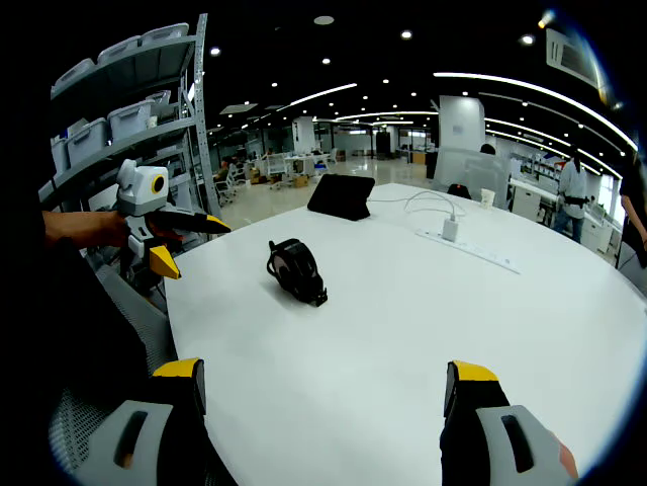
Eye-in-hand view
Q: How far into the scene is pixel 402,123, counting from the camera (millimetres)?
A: 4654 millimetres
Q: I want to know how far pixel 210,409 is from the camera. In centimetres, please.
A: 17.3 centimetres
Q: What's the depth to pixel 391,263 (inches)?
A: 16.1 inches
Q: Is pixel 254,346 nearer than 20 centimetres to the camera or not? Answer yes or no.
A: No
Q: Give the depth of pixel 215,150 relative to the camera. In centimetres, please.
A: 472.6 centimetres
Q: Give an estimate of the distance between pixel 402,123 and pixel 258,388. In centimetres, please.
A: 620.7 centimetres
